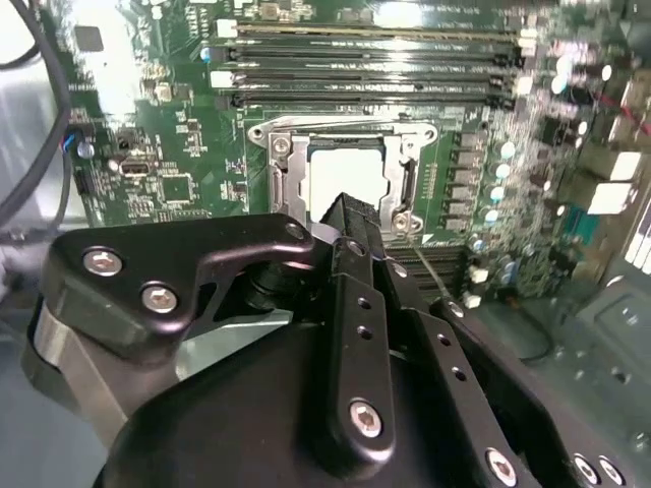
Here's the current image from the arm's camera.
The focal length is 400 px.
In the depth comparison of pixel (x=399, y=320) and pixel (x=606, y=435), the closer one is pixel (x=399, y=320).
Relative to the camera, pixel (x=430, y=377) sits at a depth of 8.6 centimeters.
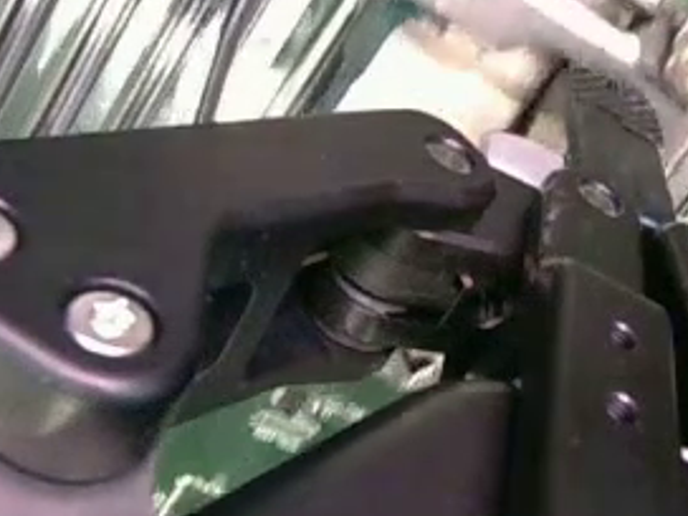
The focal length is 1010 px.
In the depth comparison of pixel (x=244, y=46) and pixel (x=337, y=307), the closer one is pixel (x=337, y=307).
Relative to the camera, pixel (x=666, y=352) sits at a depth of 9.4 centimeters.
